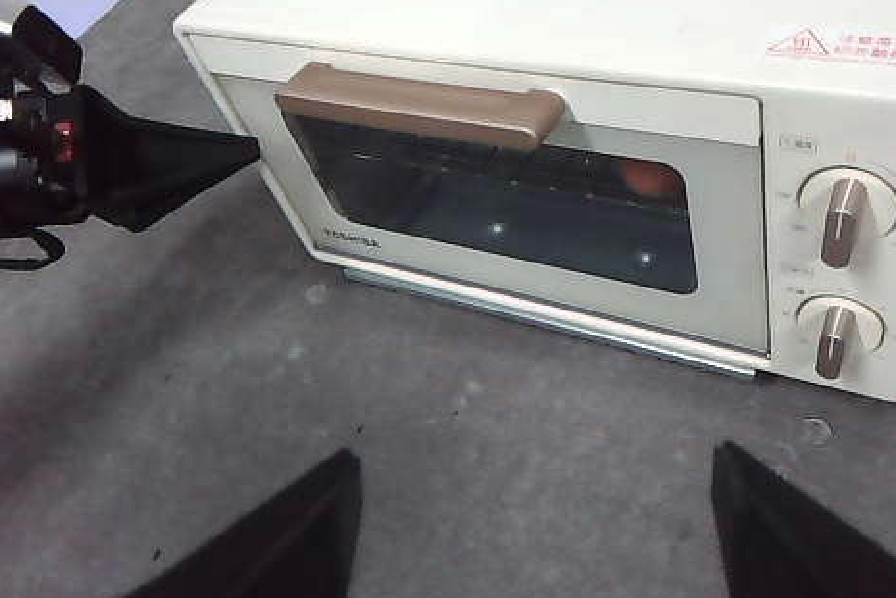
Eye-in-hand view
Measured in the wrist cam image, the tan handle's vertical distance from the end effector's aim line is 0.3 centimeters up.
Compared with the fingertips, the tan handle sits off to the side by 4.0 centimeters left.
